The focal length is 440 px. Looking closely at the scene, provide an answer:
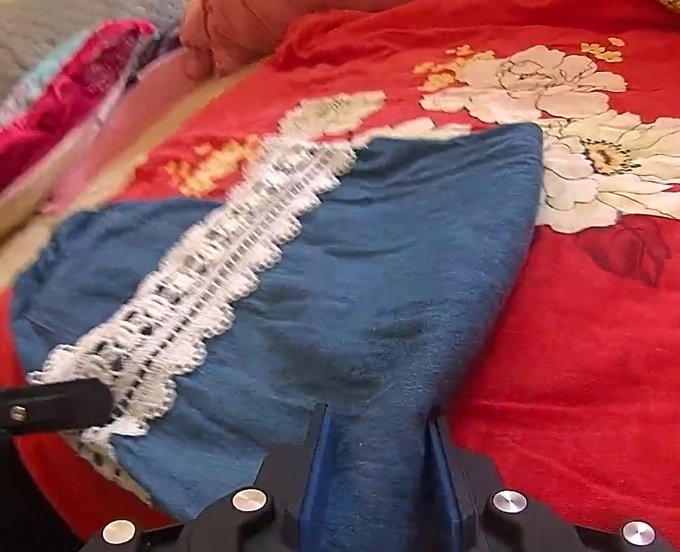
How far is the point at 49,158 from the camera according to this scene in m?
0.653

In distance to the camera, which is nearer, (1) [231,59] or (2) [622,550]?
(2) [622,550]

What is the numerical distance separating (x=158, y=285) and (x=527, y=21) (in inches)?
18.98

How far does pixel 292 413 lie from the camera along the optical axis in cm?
13.4

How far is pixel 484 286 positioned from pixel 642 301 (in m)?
0.061

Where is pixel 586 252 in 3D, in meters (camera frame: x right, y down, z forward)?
(0.098, -0.011, 0.153)

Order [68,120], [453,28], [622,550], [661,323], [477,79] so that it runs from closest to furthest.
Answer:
[622,550] < [661,323] < [477,79] < [453,28] < [68,120]

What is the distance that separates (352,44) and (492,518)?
0.585m

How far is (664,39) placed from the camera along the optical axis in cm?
29.5

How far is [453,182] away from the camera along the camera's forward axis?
196 mm

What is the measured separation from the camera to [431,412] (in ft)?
0.366

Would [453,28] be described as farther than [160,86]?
No

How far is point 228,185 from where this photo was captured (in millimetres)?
355

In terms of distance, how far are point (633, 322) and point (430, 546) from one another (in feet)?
0.328

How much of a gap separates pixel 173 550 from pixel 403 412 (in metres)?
0.070

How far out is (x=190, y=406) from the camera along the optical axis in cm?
14.4

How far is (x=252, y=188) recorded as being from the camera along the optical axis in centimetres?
22.9

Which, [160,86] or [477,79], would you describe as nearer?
[477,79]

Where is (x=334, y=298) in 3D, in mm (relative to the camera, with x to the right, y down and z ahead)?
(-2, 8, 163)

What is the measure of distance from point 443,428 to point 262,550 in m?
0.056

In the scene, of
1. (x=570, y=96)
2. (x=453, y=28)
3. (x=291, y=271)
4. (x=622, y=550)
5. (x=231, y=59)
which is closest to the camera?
(x=622, y=550)

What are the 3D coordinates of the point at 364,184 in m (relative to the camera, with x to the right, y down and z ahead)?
(0.012, -0.048, 0.222)

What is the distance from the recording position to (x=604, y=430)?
0.099 meters
